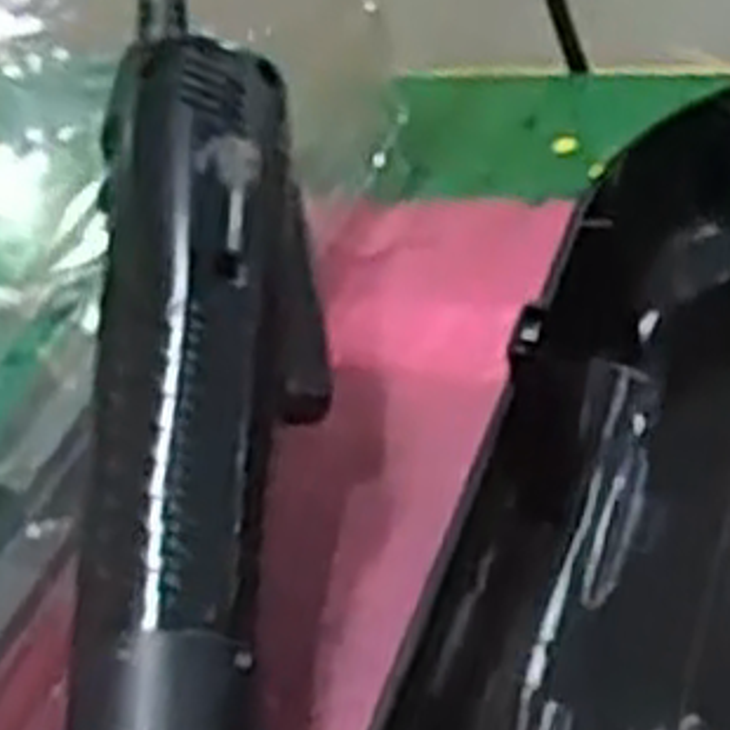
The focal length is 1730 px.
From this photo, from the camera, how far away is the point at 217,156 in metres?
0.352

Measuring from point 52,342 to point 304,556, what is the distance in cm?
7.5

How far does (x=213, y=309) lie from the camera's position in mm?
333

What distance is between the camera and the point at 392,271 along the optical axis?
1.503 feet

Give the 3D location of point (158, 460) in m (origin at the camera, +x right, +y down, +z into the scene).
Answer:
(-0.037, 0.017, 0.316)

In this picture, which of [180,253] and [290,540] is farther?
[290,540]

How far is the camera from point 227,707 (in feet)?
0.986

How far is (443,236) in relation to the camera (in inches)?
18.34

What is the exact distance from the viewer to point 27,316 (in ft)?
1.317

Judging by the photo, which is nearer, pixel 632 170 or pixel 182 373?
pixel 182 373

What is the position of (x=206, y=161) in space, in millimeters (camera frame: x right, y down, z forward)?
(-31, -40, 351)

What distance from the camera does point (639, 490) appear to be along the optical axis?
362 mm

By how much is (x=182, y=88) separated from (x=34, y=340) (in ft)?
0.228

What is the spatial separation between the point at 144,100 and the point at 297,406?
7.3cm

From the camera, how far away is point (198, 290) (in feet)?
1.101

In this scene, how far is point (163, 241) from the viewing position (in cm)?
34.2

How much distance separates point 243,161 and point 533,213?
0.421 ft

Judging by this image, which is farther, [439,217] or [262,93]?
[439,217]

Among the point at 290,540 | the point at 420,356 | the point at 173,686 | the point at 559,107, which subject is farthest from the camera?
the point at 559,107

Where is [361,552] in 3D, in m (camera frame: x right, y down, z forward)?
(-0.001, 0.041, 0.377)

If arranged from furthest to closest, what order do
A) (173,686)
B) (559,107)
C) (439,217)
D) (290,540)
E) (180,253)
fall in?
(559,107), (439,217), (290,540), (180,253), (173,686)

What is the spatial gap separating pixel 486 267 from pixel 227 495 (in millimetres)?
150

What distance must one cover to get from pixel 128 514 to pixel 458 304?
146 mm
